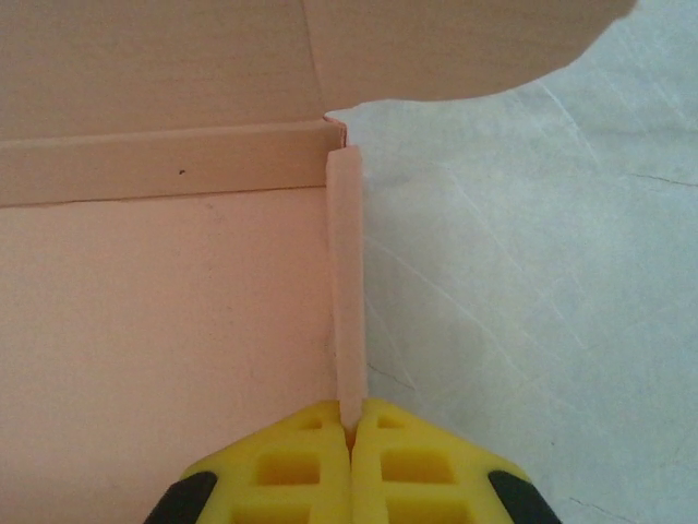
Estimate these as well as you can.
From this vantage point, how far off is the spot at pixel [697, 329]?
Roughly 4.5 in

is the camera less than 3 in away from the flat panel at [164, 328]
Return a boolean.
False

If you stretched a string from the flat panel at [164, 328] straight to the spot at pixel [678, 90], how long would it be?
Roughly 6.0 in

